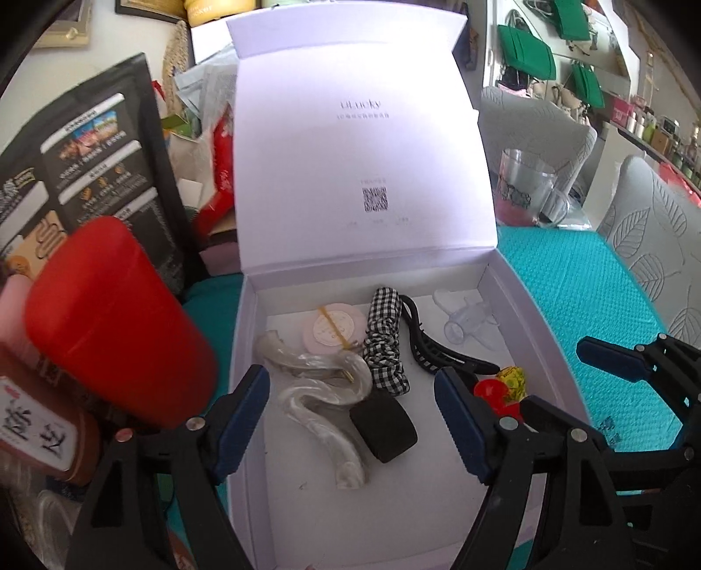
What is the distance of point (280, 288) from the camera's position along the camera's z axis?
0.216 m

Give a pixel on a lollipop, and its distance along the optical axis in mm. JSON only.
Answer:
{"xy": [513, 379], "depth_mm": 164}

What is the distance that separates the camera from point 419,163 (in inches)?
7.73

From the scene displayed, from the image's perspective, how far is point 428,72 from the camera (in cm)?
18.3

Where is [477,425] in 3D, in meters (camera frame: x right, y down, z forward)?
(0.041, 0.041, 0.072)

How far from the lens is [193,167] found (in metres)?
0.226

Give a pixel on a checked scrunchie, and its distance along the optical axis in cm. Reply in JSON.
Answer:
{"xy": [386, 342], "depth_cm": 18.7}

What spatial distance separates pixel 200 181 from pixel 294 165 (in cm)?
11.5

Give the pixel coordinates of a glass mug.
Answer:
(526, 193)

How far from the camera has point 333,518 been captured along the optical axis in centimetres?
13.1

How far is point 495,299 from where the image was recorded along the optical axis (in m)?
0.222

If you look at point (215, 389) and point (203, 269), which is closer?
point (215, 389)

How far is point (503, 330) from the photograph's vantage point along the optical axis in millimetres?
212

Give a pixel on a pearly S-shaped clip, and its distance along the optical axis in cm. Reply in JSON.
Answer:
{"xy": [324, 395], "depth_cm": 15.8}

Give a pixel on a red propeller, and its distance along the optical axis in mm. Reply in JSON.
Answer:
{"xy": [491, 390], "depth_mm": 147}

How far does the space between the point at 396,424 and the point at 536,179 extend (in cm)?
33.0

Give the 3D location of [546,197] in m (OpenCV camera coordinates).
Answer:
(0.274, -0.137, 0.280)

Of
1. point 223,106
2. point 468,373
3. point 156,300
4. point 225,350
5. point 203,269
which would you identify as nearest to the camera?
point 156,300

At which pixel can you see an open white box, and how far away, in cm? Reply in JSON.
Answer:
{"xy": [522, 298], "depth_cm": 18.5}

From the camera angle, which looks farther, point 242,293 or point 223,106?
point 223,106

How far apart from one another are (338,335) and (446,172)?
0.534ft

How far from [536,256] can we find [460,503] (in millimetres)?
288

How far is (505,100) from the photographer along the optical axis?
22.35 inches
